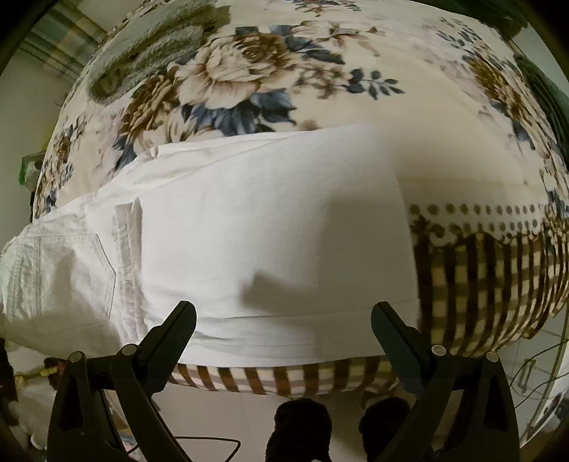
Determine whether the spot at 223,409 or the spot at 420,237 is closer to the camera. Tell me briefly.
Pretty sure it's the spot at 420,237.

Tell me the distance from the viewpoint to the spot at 205,388. Tell me briefly.
Around 9.9 in.

Between the spot at 420,237 and the spot at 450,171, how far is it? Tell me briefly.
Looks like 3.7 in.

How far into the scene is the spot at 450,171, counting from the camera? Tell me briefly.
Maybe 7.6 in.

Say the depth of the spot at 408,113. Tell me briefly.
Approximately 8.1 in.

